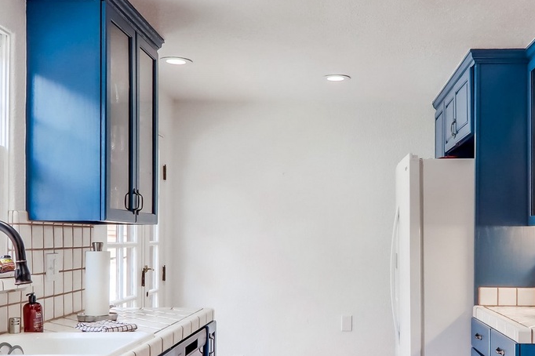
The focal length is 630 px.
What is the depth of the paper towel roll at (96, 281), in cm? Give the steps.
Edges: (96, 249), (96, 320)
Real size ≈ 32.3 cm
Size in pixels = 320 - 249 = 71 px
Distance = focal length × real size / size in pixels = 630 × 32.3 / 71 = 286.6 cm
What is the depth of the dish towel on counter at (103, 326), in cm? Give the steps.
Edges: (76, 326), (137, 326)
Real size ≈ 23.6 cm
Size in pixels = 137 - 76 = 61 px
Distance = focal length × real size / size in pixels = 630 × 23.6 / 61 = 243.7 cm
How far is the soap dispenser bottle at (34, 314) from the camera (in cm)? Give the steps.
Edges: (32, 293), (32, 332)
Real size ≈ 15.3 cm
Size in pixels = 332 - 293 = 39 px
Distance = focal length × real size / size in pixels = 630 × 15.3 / 39 = 247.2 cm
